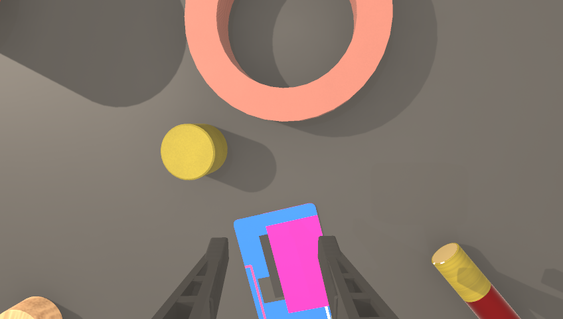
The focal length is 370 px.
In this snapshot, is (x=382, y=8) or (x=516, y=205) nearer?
(x=382, y=8)

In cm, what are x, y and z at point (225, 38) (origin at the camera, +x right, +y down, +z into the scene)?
(-3.3, -7.2, 21.9)

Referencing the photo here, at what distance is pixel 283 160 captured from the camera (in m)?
0.231

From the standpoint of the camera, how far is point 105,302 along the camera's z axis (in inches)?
10.09

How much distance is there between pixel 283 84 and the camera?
8.91 inches

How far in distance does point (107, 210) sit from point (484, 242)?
24.0 centimetres

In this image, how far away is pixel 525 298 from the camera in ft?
0.725

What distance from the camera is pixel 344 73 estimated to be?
19.8 centimetres

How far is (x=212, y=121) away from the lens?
23.4 cm

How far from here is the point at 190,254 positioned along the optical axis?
0.804ft

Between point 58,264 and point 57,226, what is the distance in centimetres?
2.7

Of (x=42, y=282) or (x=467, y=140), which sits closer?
(x=467, y=140)

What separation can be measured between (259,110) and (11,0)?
186 mm

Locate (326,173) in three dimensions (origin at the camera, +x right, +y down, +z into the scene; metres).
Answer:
(0.028, 0.009, 0.228)

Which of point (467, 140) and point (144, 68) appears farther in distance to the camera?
point (144, 68)

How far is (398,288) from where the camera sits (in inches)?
9.05

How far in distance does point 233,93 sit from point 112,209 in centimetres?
11.9
